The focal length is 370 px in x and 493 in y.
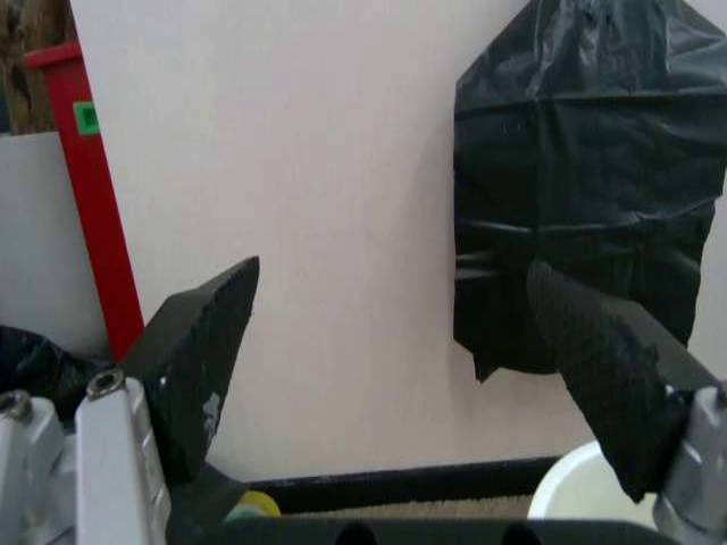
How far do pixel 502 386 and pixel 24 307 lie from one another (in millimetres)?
894

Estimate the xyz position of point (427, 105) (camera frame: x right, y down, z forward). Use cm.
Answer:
(8.2, -16.4, 46.7)

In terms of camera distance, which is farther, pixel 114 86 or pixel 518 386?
pixel 518 386

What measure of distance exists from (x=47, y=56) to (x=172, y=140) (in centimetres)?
29.7

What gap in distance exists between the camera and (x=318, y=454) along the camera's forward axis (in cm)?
59.8

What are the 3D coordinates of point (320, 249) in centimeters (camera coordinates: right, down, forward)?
(-5.9, -2.8, 51.3)

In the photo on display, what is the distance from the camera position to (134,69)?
1.500 feet

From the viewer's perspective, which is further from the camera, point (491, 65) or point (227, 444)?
point (227, 444)

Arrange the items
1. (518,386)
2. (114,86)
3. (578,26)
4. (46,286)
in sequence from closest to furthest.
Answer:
(578,26)
(114,86)
(518,386)
(46,286)

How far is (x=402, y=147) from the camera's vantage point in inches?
18.87

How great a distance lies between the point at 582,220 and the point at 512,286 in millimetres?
90

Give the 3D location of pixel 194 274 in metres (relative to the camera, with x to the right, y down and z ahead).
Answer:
(-0.241, -0.002, 0.521)

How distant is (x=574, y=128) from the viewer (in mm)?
384

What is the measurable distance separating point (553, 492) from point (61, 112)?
79.7 cm

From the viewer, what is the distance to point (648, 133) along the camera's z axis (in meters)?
0.390

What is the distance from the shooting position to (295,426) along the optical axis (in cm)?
58.4

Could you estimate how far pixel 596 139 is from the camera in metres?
0.387

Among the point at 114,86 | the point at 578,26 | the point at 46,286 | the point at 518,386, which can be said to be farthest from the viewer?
the point at 46,286

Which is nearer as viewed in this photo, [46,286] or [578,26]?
[578,26]

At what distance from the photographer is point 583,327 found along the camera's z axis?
0.334 ft

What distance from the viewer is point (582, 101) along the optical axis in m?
0.381

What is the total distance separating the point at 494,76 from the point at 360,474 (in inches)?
19.06

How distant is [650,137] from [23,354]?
0.947 metres
